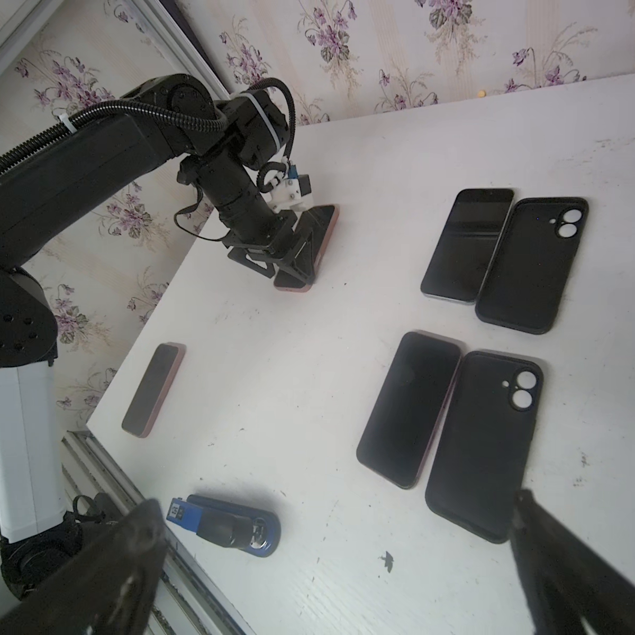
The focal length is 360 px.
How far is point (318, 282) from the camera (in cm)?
53.2
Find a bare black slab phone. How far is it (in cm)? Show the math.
Location: (417, 384)
Endpoints: (378, 397), (437, 418)
Apparent span = sqrt((437 - 378)**2 + (418 - 397)**2) = 63 px
Physical span ~ 6.7 cm
Distance from the camera = focal length * physical span / apparent span = 360 * 6.7 / 63 = 38.3 cm
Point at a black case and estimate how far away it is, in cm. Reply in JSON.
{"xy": [477, 474], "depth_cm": 32.1}
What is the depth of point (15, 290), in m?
0.309
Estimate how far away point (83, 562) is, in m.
0.069
